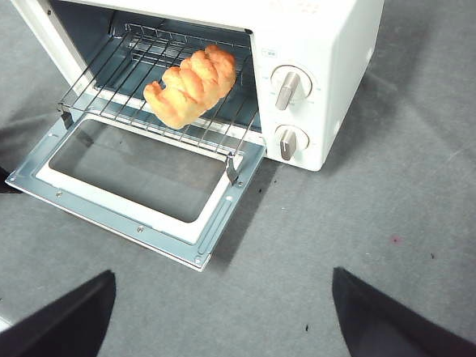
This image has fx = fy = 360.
<question>Which way is the golden-orange bread at pixel (203, 78) from the hand, and how far along each of the hand's axes?
a) left: 22 millimetres, then down: 45 millimetres, then forward: 308 millimetres
b) left: 22 millimetres, then up: 45 millimetres, then forward: 308 millimetres
c) right: 22 millimetres, then down: 45 millimetres, then forward: 308 millimetres
d) right: 22 millimetres, then up: 45 millimetres, then forward: 308 millimetres</question>
<answer>b)</answer>
<question>Please report the left/right offset of the oven from the gripper.
a) left: 82 millimetres
b) right: 82 millimetres</question>
<answer>a)</answer>
<question>Determine the axial distance between the fingertips and the oven.
a) 340 millimetres
b) 222 millimetres</question>
<answer>a)</answer>
